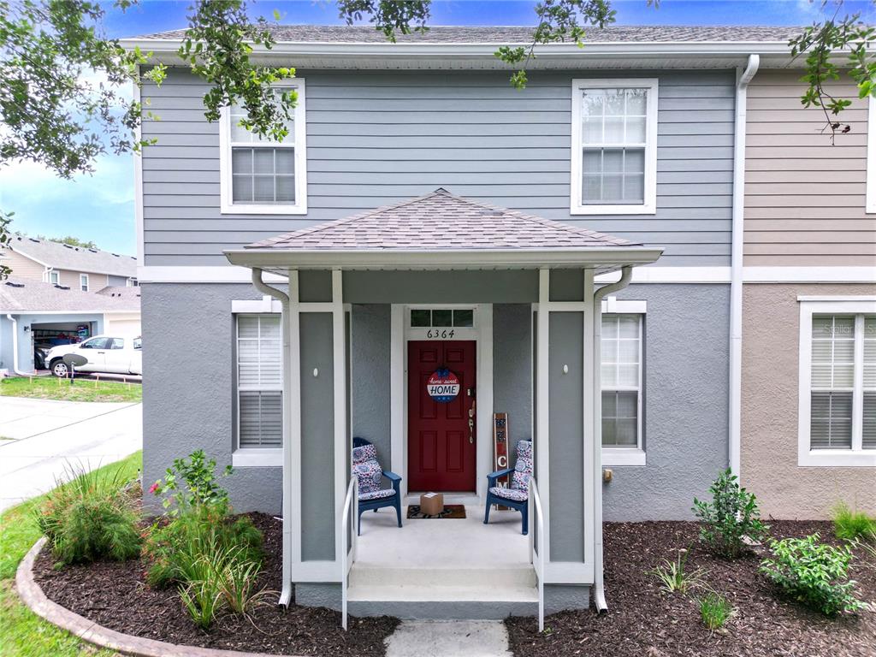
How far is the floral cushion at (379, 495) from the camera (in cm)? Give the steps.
Edge pixels: (358, 497), (395, 492)
Physical size ~ 41.3 cm
Size in the image = sqrt((395 - 358)**2 + (497 - 492)**2) = 37 px
Focal length ~ 470 px
Depth = focal length * physical size / size in the image = 470 * 41.3 / 37 = 524.6 cm
